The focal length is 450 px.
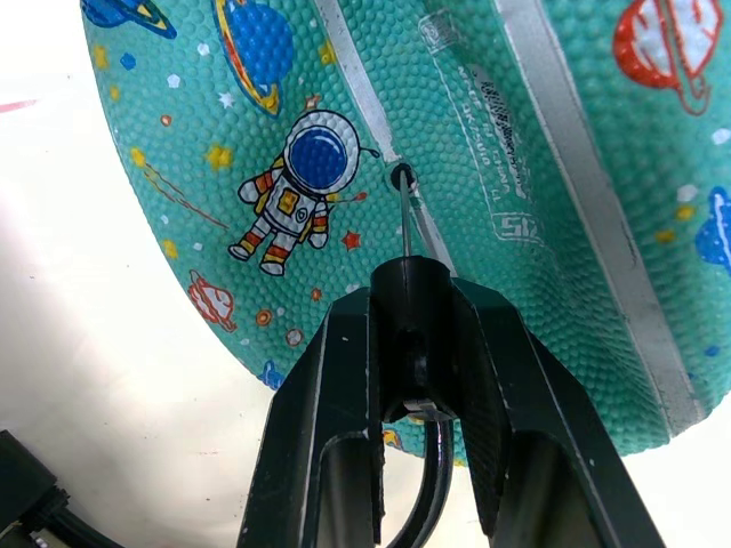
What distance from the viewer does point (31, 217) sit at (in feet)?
0.49

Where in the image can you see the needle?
[404,223]

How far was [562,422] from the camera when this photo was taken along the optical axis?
0.06m

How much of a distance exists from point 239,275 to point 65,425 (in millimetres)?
99

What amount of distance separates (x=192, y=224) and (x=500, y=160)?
68 millimetres

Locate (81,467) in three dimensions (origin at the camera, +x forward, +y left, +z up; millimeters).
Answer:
(152, 98, -69)

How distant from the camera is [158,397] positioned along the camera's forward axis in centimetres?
15.9

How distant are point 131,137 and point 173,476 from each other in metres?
0.13

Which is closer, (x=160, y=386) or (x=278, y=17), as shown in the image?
(x=278, y=17)

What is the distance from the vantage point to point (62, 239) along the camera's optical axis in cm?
15.1

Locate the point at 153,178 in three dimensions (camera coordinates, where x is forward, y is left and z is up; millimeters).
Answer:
(92, 44, 19)

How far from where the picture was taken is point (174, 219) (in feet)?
0.32

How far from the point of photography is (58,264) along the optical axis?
0.15 metres

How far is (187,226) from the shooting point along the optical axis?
0.10 m

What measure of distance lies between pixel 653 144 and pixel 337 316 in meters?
0.06

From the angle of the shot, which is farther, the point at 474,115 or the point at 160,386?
the point at 160,386

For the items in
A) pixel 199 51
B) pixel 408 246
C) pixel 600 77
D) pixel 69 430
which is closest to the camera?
pixel 600 77

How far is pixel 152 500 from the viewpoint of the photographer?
15.8cm
